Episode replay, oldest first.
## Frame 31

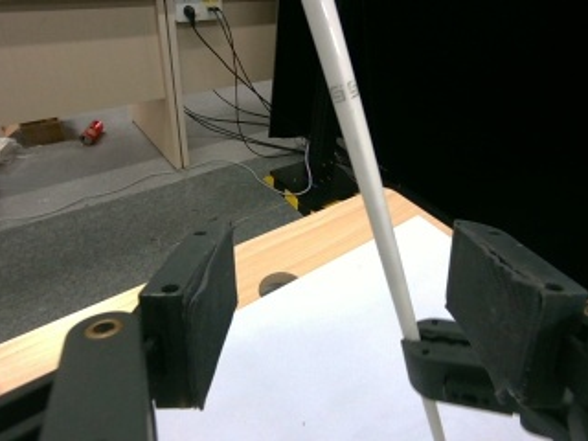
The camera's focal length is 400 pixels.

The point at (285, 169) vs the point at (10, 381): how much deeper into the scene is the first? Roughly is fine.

about 1.5 metres

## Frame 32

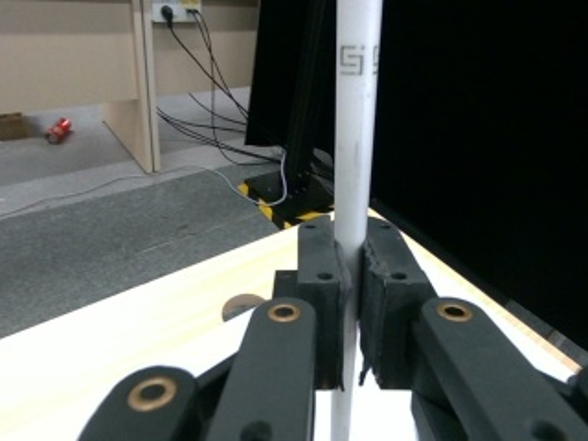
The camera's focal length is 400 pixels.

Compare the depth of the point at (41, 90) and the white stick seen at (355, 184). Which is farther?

the point at (41, 90)

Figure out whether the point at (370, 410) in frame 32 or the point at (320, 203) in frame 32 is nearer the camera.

the point at (370, 410) in frame 32

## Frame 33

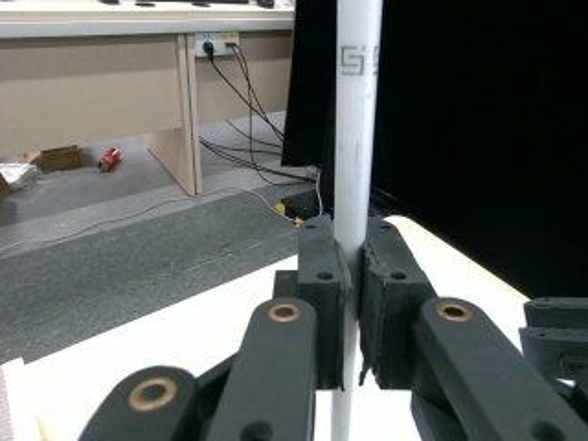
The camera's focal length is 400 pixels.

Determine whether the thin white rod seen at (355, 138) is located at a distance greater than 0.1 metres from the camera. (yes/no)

no

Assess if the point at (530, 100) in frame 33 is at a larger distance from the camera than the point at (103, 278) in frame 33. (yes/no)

no

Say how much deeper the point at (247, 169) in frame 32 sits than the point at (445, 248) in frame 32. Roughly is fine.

about 0.6 metres

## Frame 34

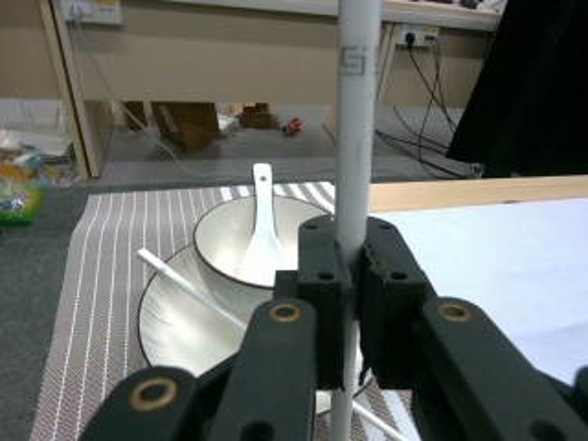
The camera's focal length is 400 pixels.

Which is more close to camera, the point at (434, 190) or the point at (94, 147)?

the point at (434, 190)

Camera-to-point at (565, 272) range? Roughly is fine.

about 0.4 metres

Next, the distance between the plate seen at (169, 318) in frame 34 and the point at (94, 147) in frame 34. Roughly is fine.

about 1.5 metres

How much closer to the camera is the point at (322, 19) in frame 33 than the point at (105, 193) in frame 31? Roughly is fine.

0.3 metres

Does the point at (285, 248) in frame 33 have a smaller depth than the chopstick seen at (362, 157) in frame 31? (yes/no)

no

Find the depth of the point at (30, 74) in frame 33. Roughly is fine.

about 1.2 metres

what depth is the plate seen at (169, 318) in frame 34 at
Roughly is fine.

about 0.3 metres

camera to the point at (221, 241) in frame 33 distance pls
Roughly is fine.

about 1.5 metres

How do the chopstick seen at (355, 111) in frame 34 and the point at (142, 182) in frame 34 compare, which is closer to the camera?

the chopstick seen at (355, 111) in frame 34

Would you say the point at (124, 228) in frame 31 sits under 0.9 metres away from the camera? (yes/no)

no

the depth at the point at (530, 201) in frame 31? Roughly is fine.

about 1.0 metres

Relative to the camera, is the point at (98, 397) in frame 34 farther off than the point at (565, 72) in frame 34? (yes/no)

no

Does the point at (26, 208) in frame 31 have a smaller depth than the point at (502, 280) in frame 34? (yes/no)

no

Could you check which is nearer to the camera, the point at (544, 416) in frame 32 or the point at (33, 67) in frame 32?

the point at (544, 416) in frame 32

